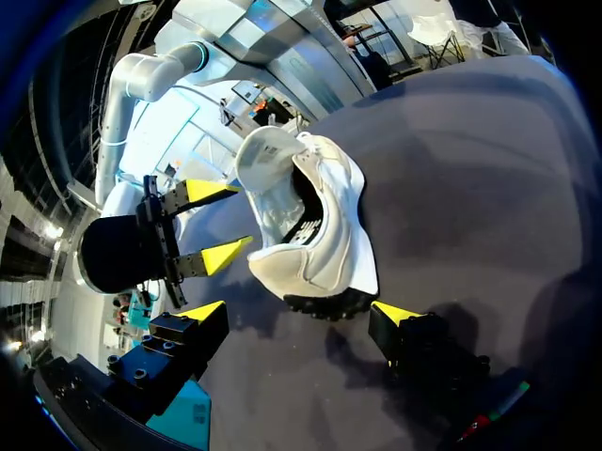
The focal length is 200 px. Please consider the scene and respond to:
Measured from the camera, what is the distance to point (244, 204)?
508mm

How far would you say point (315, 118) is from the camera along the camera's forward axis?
0.781 m

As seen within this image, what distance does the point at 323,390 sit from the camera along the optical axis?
0.534 ft

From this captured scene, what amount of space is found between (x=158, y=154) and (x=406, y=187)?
2.113m

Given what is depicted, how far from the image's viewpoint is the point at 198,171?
3.211 meters

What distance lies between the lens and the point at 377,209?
230 millimetres

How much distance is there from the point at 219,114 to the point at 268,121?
3.257 ft

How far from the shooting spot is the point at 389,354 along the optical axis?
0.070 meters

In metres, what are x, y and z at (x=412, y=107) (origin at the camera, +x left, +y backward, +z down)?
(-0.200, -0.260, -0.217)

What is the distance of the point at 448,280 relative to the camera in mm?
140

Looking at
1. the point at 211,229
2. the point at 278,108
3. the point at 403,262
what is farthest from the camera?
the point at 278,108

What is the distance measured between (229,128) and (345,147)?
3.011 metres

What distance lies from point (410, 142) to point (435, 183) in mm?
88

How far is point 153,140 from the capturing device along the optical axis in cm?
145.0

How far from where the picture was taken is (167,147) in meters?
1.558

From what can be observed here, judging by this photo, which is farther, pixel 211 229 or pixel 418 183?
pixel 211 229

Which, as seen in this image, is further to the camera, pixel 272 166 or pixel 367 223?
pixel 367 223

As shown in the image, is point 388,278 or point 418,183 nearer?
point 388,278

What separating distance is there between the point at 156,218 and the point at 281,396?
25.1 centimetres

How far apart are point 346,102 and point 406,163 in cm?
58.3

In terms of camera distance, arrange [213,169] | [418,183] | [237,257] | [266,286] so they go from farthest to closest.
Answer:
[213,169] → [237,257] → [418,183] → [266,286]

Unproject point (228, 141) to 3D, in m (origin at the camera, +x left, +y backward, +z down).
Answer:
(1.207, -2.990, -1.509)

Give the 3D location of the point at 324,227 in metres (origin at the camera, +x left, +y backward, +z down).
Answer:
(-0.021, -0.161, -0.002)
